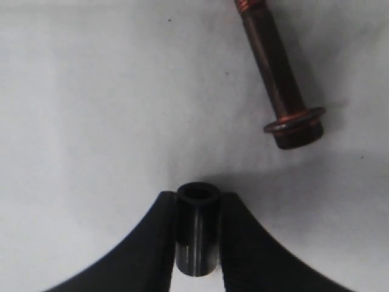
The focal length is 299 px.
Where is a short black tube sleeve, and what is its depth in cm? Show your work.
Pixel: (198, 234)
Edges: (196, 276), (199, 182)
Span in pixels = √((199 − 196)² + (276 − 182)²) = 94 px
Physical span ≈ 3.5 cm
Depth = focal length × physical span / span in pixels = 299 × 3.5 / 94 = 11.1 cm
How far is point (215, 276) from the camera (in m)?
0.14
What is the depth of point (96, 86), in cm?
13.6
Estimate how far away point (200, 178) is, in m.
0.13
